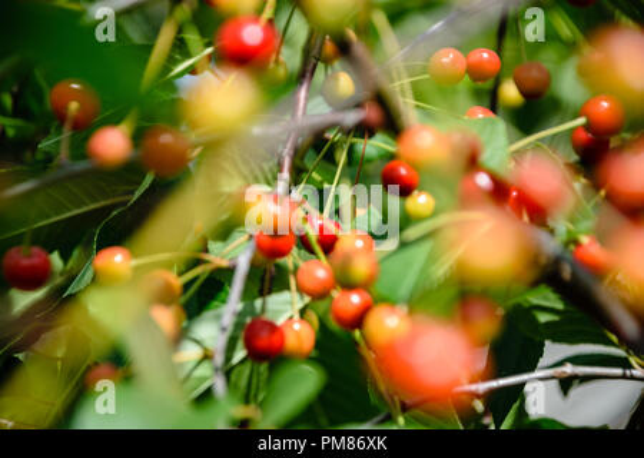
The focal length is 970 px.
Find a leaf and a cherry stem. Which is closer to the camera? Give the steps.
Leaf: at (88, 266), depth ~ 46.7 cm
Cherry stem: at (178, 255), depth ~ 37.0 cm
Depths: 37.0 < 46.7
Answer: cherry stem
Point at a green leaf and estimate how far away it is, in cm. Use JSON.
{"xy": [235, 345], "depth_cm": 42.4}
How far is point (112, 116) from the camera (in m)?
0.46
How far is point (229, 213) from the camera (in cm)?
46.7
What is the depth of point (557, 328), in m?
0.47
